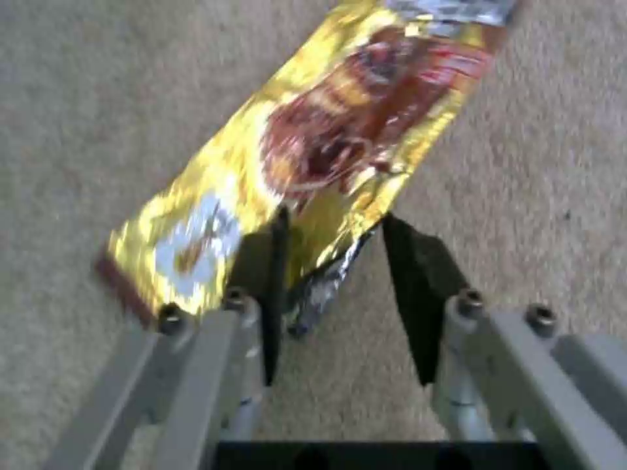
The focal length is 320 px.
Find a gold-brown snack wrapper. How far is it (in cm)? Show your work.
Location: (327, 142)
Edge pixels: (251, 97), (377, 221)
Size in the image = √((377 − 251)² + (221 − 97)²) = 177 px
Real size ≈ 7.1 cm
Depth = focal length × real size ÷ size in the image = 320 × 7.1 ÷ 177 = 12.8 cm
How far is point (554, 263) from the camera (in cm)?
16.7
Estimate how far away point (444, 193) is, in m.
0.16
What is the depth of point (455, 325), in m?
0.08
